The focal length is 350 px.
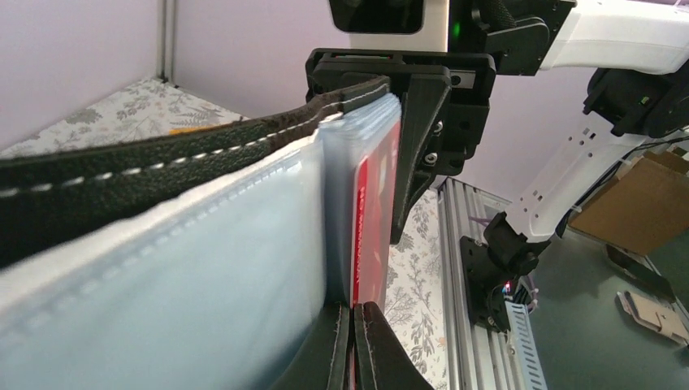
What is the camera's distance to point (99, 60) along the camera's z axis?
2.045 feet

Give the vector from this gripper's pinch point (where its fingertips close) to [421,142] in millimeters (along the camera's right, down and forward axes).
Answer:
(32, -57, 63)

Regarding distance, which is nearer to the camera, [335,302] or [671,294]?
[335,302]

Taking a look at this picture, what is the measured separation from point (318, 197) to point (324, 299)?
30mm

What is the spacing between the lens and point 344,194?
90mm

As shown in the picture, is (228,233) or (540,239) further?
(540,239)

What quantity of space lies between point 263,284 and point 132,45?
803 mm

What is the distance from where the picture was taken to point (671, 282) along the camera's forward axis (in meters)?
0.86

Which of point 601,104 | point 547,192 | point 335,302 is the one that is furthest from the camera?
point 547,192

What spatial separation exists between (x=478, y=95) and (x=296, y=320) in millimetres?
156

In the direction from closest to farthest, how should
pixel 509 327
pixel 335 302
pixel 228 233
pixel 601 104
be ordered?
pixel 228 233
pixel 335 302
pixel 601 104
pixel 509 327

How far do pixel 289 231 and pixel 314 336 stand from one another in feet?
0.07

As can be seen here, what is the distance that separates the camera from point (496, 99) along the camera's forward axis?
29.62 inches

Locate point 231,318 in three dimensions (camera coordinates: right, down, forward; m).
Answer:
(-0.022, 0.025, 0.069)

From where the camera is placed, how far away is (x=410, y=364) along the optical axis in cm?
6.1

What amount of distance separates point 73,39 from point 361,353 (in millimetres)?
709

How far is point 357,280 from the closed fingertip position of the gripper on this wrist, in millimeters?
11

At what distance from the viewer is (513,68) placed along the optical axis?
254 mm

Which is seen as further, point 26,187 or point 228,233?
point 228,233

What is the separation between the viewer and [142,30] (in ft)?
2.32

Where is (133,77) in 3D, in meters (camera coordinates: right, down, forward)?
(-0.447, -0.245, 0.733)

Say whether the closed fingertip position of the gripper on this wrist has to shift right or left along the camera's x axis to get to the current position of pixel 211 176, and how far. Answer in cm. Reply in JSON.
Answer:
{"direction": "left", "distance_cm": 2.5}

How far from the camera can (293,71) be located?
0.78 meters

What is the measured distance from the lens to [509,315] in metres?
0.60

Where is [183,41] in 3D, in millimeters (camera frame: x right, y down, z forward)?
(-364, -342, 780)

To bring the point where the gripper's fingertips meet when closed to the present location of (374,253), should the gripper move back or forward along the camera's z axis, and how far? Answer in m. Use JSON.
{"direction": "forward", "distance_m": 0.020}

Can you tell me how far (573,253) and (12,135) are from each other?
1095 mm
